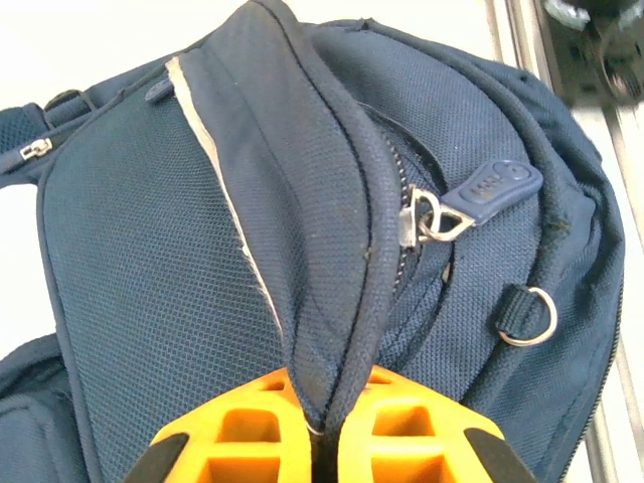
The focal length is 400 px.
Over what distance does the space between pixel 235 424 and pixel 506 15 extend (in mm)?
368

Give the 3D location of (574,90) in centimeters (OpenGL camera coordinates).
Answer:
(18.0, 10.7, -27.5)

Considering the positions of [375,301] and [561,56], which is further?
[561,56]

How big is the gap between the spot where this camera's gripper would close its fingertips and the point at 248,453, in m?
0.037

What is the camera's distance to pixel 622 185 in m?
0.251

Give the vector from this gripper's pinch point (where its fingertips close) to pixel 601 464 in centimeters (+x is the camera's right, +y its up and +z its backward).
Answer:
(14.0, -7.7, -10.3)

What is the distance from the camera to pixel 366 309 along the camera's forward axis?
74mm

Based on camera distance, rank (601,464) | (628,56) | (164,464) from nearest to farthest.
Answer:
(164,464)
(601,464)
(628,56)

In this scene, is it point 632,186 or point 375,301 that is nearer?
point 375,301

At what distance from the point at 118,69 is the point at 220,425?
368 millimetres

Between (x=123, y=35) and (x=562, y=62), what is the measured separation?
1.211 feet

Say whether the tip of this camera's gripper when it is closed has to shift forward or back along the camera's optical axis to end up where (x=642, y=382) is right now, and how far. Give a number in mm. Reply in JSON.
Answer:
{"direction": "forward", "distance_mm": 114}

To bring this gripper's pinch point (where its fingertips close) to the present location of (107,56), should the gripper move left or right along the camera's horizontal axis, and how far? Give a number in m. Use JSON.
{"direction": "left", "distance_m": 0.191}

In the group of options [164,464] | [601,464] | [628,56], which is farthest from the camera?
[628,56]

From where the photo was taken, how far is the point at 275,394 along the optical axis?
2.95 inches

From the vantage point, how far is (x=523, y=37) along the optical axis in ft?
0.994

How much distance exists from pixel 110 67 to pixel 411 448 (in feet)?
1.292

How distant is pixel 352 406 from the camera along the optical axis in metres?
0.070

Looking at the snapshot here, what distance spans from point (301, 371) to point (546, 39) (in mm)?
330

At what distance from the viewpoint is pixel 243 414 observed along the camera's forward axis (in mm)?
71

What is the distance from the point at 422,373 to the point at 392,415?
0.121 ft

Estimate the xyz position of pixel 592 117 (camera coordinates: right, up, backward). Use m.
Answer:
(0.192, 0.087, -0.273)

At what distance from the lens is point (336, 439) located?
0.063 m

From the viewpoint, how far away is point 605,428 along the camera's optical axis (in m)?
0.201

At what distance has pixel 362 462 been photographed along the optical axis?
0.056m

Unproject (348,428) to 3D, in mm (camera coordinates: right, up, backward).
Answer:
(5, -30, -63)

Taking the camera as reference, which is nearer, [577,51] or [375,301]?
[375,301]
